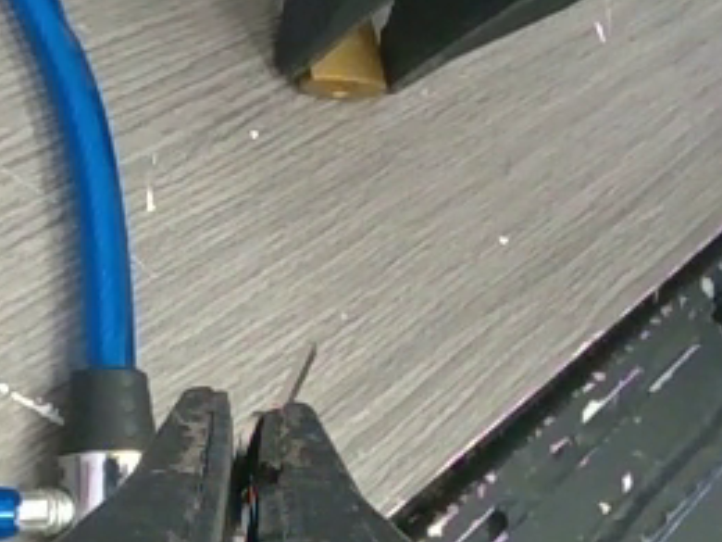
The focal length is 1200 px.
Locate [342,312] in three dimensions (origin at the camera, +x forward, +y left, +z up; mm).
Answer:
(364, 6, -13)

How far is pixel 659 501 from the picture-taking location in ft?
1.425

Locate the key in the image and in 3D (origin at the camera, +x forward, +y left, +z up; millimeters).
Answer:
[301,373], at (349, 18, -30)

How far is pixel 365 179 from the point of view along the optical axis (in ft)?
1.260

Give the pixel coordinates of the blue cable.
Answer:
(81,126)

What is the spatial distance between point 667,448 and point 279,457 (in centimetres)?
35.7

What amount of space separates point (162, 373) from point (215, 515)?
223 millimetres

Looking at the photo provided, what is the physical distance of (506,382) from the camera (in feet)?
1.324

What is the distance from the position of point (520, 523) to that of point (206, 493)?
30.1 cm

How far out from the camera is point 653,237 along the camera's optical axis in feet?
1.564

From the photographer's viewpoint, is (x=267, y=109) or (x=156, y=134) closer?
(x=156, y=134)

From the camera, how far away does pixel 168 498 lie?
0.101m

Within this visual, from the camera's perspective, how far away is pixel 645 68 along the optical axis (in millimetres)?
502

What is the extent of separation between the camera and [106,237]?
301mm

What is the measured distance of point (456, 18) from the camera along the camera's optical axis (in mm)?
372

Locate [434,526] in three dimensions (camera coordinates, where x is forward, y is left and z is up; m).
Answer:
(0.368, -0.021, -0.078)

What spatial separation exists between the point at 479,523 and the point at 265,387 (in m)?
0.089
